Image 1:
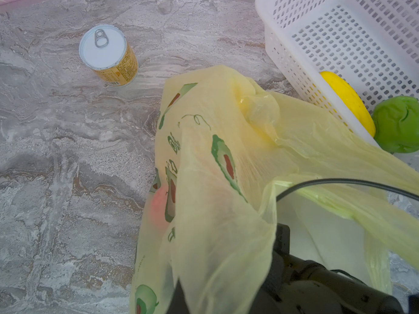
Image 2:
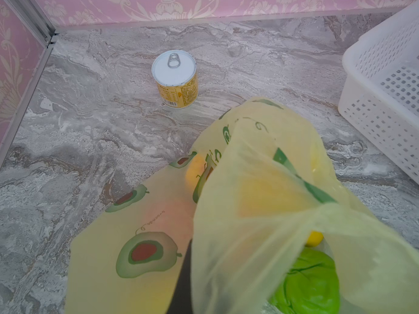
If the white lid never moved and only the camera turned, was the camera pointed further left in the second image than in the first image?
Yes
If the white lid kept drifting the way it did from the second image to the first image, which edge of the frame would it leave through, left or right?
Left
